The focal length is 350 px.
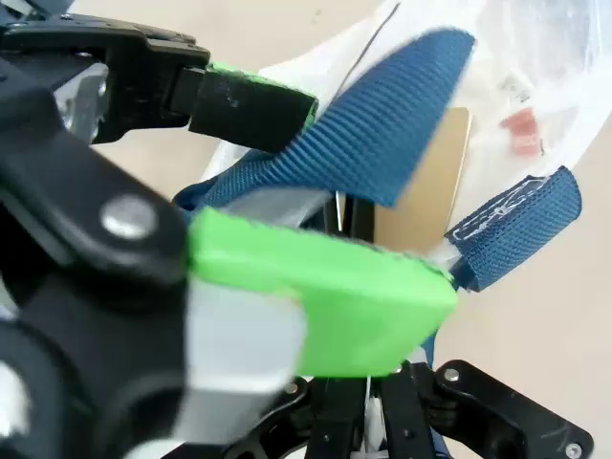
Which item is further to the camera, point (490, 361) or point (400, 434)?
point (490, 361)

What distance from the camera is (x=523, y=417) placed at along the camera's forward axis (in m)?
0.068

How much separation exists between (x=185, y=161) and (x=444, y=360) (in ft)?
1.124

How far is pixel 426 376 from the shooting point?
0.314 ft

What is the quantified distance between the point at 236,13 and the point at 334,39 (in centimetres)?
11.6

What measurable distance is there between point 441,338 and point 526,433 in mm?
290

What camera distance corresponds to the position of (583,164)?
30.6 centimetres

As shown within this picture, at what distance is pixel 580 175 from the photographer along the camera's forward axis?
30.8 centimetres

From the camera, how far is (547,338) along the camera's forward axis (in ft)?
1.059

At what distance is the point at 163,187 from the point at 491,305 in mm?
368

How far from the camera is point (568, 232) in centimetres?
31.4

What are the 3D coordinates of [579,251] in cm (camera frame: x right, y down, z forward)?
(32.3, 1.4, 31.4)

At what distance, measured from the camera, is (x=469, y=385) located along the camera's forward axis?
8.4cm

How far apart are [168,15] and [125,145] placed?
0.165 m

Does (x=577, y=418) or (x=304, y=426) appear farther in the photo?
(x=577, y=418)

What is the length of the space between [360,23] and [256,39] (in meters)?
0.112

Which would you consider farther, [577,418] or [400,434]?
[577,418]

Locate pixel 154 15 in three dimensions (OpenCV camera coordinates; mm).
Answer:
(-176, -270, 332)

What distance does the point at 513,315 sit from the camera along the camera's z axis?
0.325 metres

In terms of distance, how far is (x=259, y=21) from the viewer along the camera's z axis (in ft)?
1.073

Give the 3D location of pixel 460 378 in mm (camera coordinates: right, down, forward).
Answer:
(46, 40, 88)
